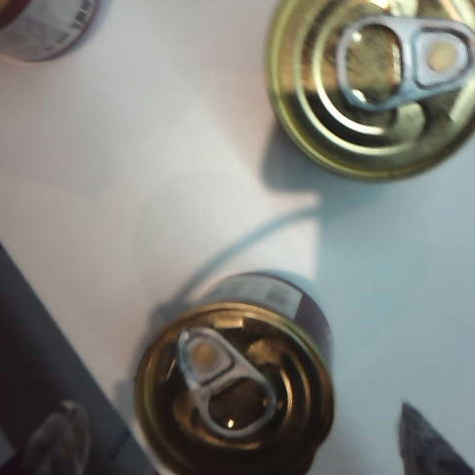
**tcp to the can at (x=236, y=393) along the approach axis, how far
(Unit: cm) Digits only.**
1.6

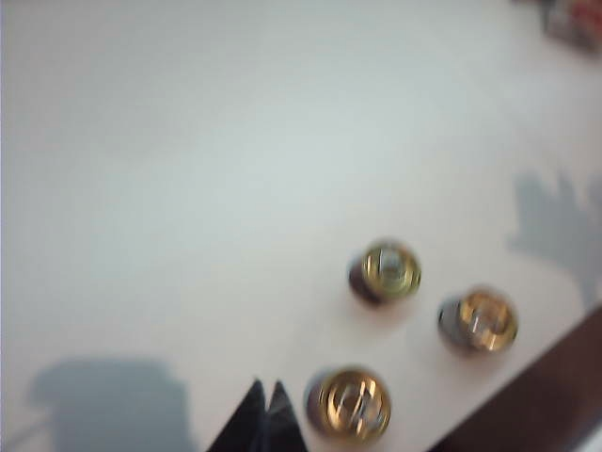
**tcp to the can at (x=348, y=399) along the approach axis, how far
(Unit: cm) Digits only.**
14.9

